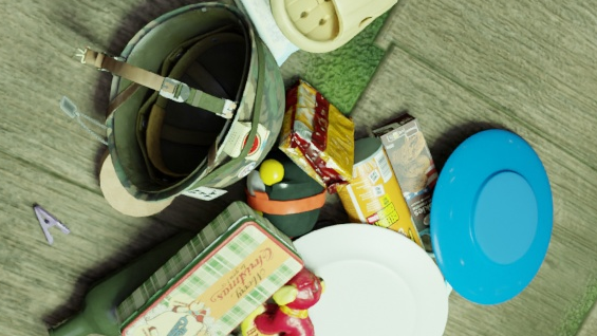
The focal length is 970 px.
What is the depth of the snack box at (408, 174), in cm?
122.5
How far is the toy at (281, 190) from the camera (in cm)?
115.6
